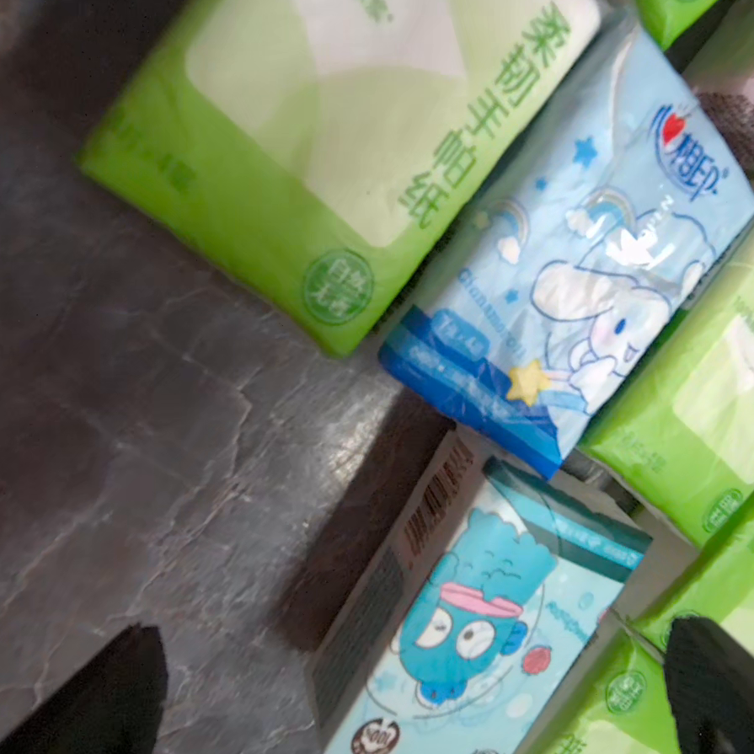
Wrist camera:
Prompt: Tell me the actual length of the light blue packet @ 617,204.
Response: 7.2 centimetres

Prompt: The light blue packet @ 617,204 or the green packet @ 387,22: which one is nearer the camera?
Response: The green packet

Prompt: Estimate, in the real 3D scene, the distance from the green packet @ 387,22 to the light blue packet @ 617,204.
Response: 5.1 centimetres

